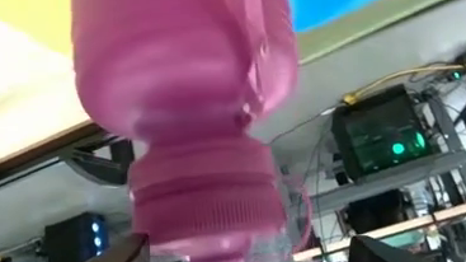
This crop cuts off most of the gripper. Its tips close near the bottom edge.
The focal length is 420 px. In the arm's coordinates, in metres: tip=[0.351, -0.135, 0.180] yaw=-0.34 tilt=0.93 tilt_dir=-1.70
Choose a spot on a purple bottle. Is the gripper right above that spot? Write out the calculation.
Purple bottle: at (183, 38)
Going straight down, the gripper lands at: (238, 209)
Gap right in the image: about -0.003 m
Gap up in the image: about 0.016 m
Image right, in the arm's axes = (cos(yaw), sin(yaw)) = (cos(-0.34), sin(-0.34)) = (0.943, -0.333)
Image up, in the arm's axes = (-sin(yaw), cos(yaw)) = (0.333, 0.943)
Move = gap right * image right + gap up * image up = -0.003 * (0.943, -0.333) + 0.016 * (0.333, 0.943) = (0.002, 0.016) m
Goal = tip + move = (0.351, -0.135) + (0.002, 0.016) = (0.353, -0.119) m
Length of the move = sqrt(0.002^2 + 0.016^2) = 0.016 m
Lined up (within 0.02 m)? 0.016 < 0.02, so yes
